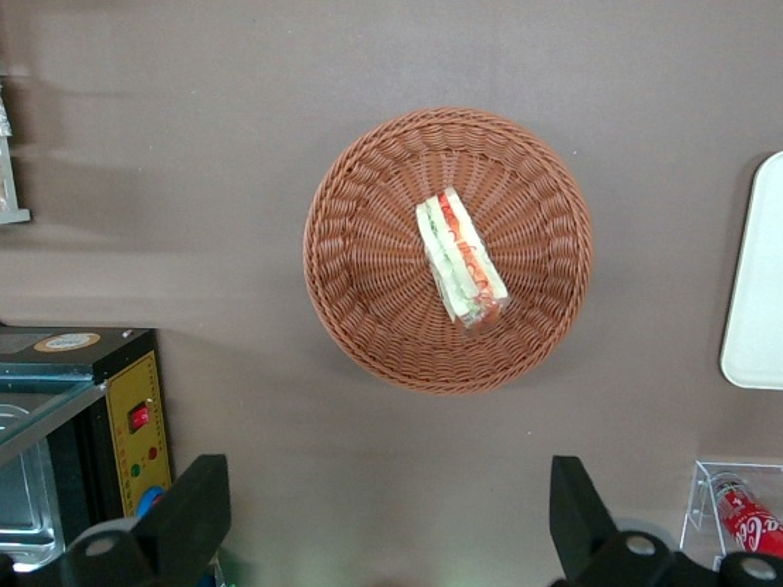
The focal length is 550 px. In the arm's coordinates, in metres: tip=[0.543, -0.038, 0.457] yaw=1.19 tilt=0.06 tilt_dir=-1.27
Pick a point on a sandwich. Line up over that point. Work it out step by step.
Sandwich: at (460, 260)
Where the gripper would land: (439, 264)
Offset right in the image ≈ 0.020 m
Offset up in the image ≈ 0.004 m
Image right, in the arm's axes = (cos(yaw), sin(yaw)) = (cos(1.19), sin(1.19)) = (0.372, 0.928)
Image up, in the arm's axes = (-sin(yaw), cos(yaw)) = (-0.928, 0.372)
Move = offset right · image right + offset up · image up = 0.020 · (0.372, 0.928) + 0.004 · (-0.928, 0.372) = (0.004, 0.020) m
Goal = tip + move = (0.543, -0.038) + (0.004, 0.020) = (0.547, -0.018) m
Length of the move = √(0.004² + 0.020²) = 0.02040 m
Lined up to begin with (within 0.02 m)? 0.02040 ≥ 0.02, so no
